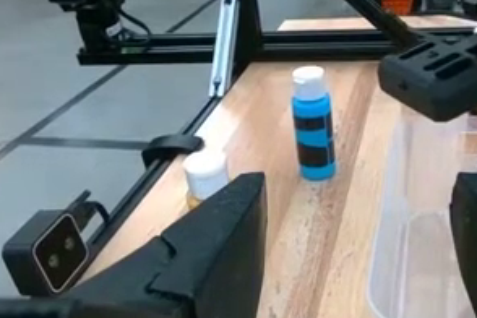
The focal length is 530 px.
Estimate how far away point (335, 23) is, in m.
0.851
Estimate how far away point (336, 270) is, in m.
0.382
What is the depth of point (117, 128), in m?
2.620
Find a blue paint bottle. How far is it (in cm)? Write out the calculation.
Pixel: (312, 101)
Endpoints: (308, 66), (318, 180)
Apparent size = sqrt((318 - 308)^2 + (180 - 66)^2) = 114 px
Physical size ≈ 10.5 cm
Depth = focal length * physical size / apparent size = 530 * 10.5 / 114 = 48.8 cm
